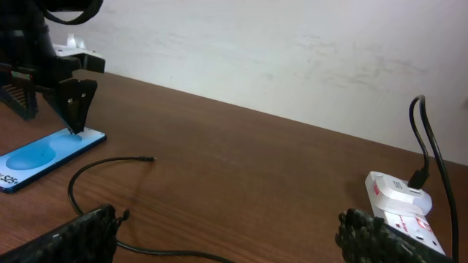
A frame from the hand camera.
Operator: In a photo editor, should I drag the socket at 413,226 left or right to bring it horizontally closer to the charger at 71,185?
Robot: left
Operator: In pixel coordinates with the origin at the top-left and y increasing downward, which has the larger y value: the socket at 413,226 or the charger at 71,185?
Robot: the socket
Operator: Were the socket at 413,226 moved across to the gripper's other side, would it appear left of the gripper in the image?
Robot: yes
